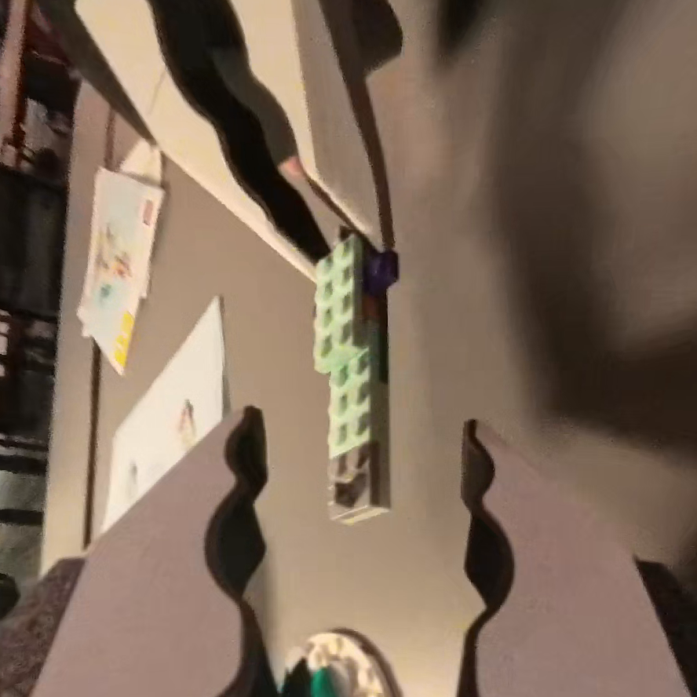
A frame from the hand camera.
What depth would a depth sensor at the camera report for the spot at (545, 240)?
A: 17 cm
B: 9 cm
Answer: A: 17 cm
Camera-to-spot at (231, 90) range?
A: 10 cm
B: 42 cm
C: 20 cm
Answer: C: 20 cm
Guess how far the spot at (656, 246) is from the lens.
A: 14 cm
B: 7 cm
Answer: A: 14 cm
